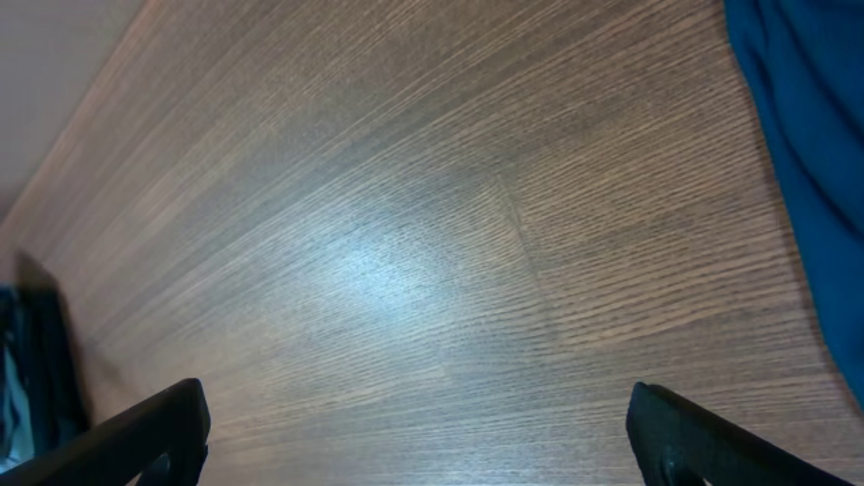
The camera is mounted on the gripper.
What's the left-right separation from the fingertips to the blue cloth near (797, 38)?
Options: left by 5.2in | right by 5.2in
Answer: right by 5.2in
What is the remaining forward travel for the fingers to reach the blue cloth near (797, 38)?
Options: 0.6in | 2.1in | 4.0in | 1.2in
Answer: 4.0in
